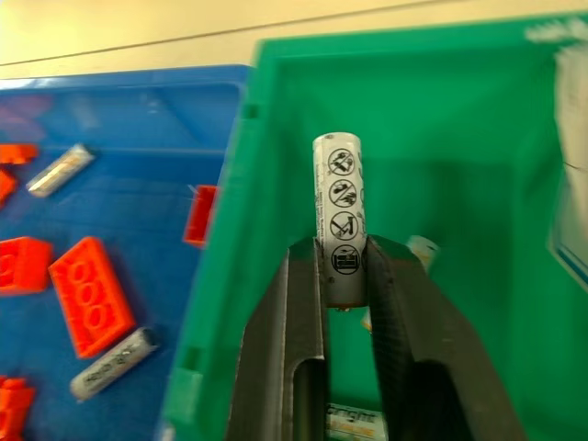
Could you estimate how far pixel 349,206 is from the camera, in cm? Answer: 9.4 centimeters from the camera.
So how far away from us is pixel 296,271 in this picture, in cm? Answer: It's roughly 7.5 centimeters from the lens.
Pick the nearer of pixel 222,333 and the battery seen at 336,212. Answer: That's the battery seen at 336,212.
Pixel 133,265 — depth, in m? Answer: Somewhere near 0.222 meters.
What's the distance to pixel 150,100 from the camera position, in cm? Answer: Roughly 20.4 centimeters from the viewpoint.
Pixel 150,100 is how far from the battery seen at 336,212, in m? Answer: About 0.157 meters apart.
